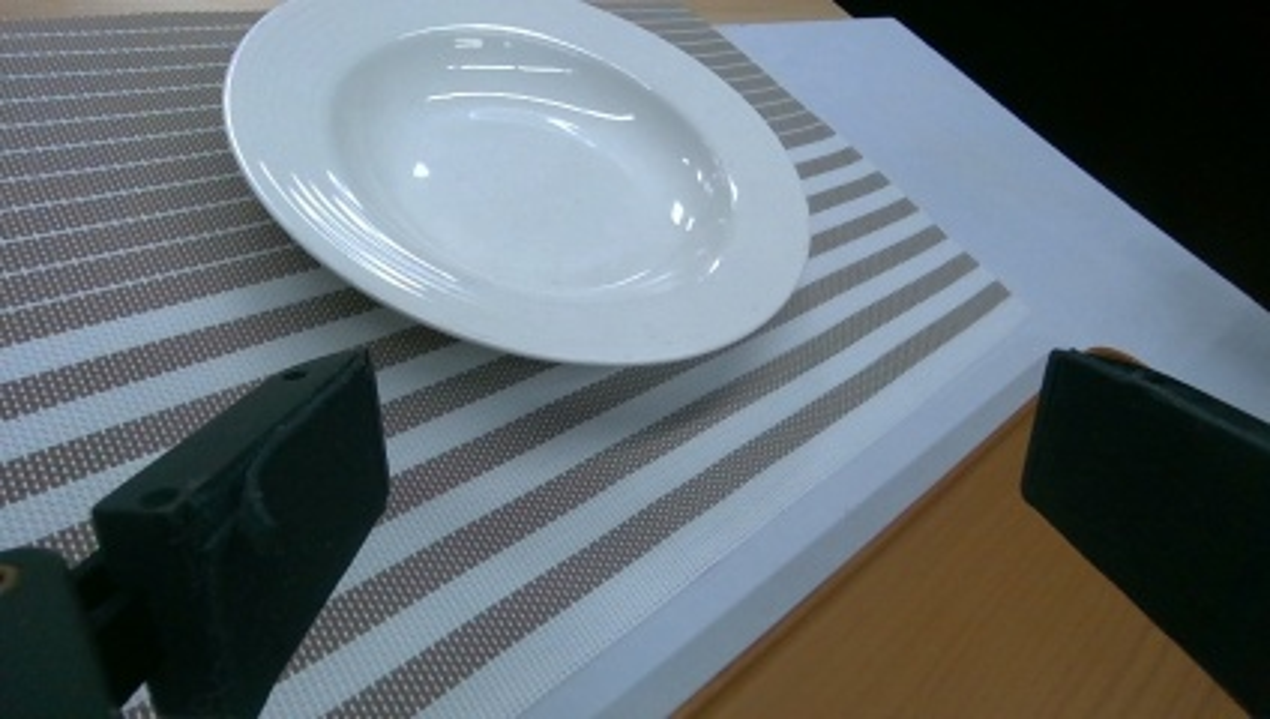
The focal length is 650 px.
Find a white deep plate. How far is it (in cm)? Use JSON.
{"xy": [510, 166], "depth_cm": 26.8}
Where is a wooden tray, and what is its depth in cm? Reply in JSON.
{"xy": [971, 630], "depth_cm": 21.1}
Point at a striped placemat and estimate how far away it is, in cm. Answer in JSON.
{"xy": [148, 226], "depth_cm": 20.4}
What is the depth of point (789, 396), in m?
0.25
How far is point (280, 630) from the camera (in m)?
0.07
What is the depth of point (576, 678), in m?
0.17
